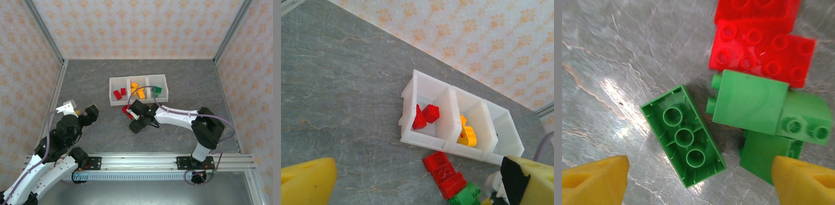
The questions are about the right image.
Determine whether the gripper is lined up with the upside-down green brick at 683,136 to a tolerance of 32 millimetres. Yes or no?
Yes
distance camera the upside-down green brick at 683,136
About 121 millimetres
